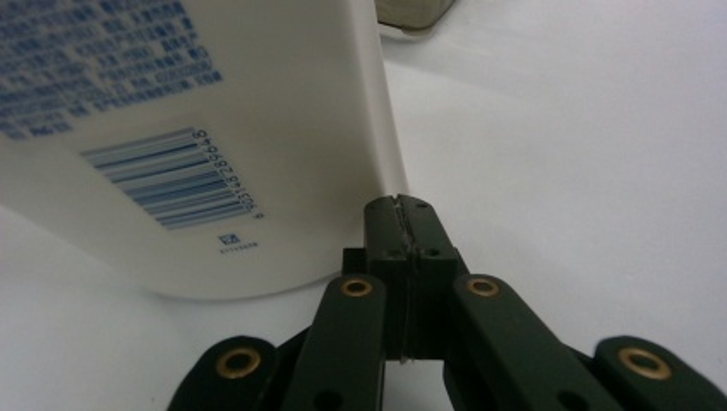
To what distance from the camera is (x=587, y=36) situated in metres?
0.17

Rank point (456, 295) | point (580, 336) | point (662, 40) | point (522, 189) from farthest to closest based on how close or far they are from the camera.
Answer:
1. point (662, 40)
2. point (522, 189)
3. point (580, 336)
4. point (456, 295)

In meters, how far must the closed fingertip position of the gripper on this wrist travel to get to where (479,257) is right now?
0.03

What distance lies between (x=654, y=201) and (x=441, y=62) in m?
0.10

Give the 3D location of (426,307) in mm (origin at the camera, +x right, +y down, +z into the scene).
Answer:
(14, 22, 79)

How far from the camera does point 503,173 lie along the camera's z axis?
141 millimetres

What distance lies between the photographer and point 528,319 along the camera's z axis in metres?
0.06

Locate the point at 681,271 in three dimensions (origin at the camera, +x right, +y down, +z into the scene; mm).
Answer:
(99, 20, 115)

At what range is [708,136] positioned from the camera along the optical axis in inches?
5.42

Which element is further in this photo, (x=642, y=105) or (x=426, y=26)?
(x=426, y=26)

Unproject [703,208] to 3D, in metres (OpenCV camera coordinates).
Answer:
(0.115, 0.001, 0.124)

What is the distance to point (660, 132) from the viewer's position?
141 mm

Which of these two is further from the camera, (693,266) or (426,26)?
(426,26)

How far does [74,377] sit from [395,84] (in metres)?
0.17

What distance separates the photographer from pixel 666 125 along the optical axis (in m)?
0.14

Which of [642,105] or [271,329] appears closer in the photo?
[271,329]

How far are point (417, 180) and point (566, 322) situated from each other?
0.07 meters

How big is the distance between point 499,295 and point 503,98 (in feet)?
0.38

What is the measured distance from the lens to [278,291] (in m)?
0.13

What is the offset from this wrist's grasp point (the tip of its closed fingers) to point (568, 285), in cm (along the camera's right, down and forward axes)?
(5.6, 1.7, 0.5)

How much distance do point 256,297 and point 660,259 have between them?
0.13 metres

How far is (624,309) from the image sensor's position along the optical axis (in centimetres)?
11.1

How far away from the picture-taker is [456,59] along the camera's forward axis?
0.18 meters

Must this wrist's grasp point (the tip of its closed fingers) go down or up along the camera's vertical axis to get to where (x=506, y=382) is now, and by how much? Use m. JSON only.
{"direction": "down", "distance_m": 0.016}

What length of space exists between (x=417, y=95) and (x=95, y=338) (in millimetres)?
157

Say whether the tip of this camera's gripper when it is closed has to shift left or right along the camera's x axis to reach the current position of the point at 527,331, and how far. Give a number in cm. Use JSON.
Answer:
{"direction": "right", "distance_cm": 1.8}

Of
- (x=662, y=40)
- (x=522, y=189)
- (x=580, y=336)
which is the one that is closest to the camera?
(x=580, y=336)
